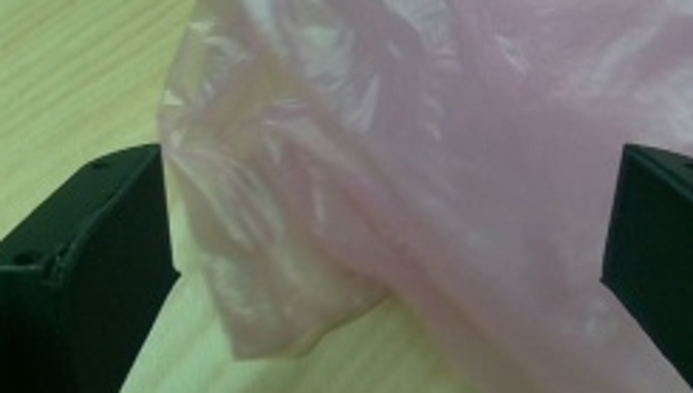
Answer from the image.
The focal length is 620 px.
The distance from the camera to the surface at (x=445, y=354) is 5.0 in.
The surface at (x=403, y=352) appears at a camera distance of 5.0 in.
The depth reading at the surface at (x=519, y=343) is 5.0 in.
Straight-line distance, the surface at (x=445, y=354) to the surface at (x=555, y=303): 1.0 in.
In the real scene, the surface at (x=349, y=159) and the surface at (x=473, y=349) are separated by 1.9 in, point to point.
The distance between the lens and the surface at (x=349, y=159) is 4.6 in.
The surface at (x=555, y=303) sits 4.9 in from the camera.
